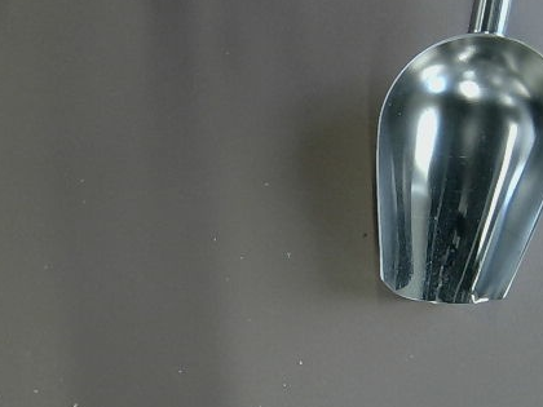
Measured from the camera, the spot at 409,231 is three hundred twenty-seven millimetres away.
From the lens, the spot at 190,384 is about three hundred forty-nine millimetres away.
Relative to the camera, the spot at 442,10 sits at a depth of three hundred thirty-eight millimetres.
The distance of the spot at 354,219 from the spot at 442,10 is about one hundred twenty-eight millimetres.
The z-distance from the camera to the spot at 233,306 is three hundred forty-seven millimetres.
